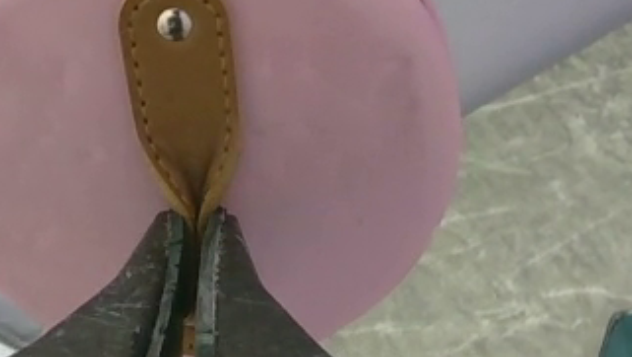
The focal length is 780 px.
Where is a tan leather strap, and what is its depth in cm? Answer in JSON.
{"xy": [182, 81], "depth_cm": 13.1}
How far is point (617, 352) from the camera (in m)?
0.521
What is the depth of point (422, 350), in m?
0.637
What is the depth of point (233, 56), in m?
0.131
